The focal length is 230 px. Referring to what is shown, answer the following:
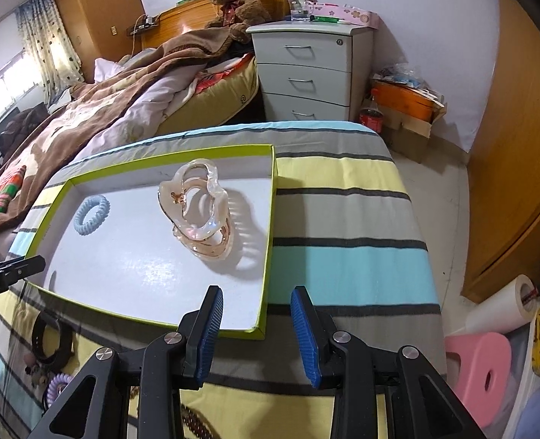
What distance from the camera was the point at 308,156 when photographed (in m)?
0.227

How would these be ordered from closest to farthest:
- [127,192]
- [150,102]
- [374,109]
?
[127,192], [150,102], [374,109]

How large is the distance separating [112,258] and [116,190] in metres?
0.098

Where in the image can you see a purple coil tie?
(56, 384)

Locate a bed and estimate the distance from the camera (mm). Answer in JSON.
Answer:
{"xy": [104, 105], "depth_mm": 745}

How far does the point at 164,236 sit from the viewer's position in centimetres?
18.2

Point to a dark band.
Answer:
(47, 344)

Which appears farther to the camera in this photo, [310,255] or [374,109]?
[374,109]

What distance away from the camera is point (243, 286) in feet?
0.497

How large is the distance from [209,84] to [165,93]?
0.625 feet

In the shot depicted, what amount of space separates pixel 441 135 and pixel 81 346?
1.443 meters

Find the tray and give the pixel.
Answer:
(267, 207)

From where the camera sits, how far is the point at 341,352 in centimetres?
6.9

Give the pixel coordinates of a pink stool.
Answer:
(484,378)

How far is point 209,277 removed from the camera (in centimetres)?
15.7

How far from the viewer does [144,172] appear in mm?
216

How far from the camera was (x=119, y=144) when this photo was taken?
0.500 meters

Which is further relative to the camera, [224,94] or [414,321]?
[224,94]

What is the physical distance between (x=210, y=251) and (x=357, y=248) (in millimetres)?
104

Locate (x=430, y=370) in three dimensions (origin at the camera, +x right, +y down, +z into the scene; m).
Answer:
(0.056, 0.049, 0.052)

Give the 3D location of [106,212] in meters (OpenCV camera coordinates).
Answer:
(-0.176, -0.011, 0.208)

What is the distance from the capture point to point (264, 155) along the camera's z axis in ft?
0.647
